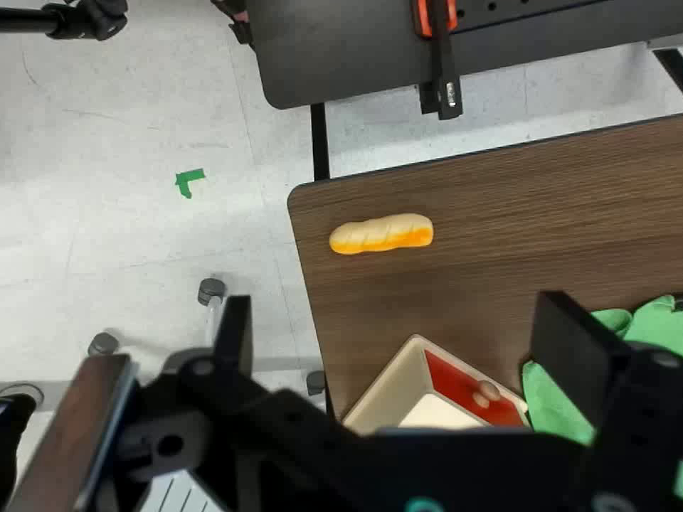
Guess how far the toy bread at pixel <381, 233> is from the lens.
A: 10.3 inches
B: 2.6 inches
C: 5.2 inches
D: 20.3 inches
D

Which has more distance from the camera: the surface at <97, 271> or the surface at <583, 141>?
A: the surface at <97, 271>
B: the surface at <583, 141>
A

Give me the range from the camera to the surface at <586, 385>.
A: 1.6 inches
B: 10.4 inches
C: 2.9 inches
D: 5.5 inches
D

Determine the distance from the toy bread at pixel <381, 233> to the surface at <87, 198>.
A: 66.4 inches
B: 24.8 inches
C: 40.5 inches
C

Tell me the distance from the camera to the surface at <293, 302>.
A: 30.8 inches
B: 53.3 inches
B

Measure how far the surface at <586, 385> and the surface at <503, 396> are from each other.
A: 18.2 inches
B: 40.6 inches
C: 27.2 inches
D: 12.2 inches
A

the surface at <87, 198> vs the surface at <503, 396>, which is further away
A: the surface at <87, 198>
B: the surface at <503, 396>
A

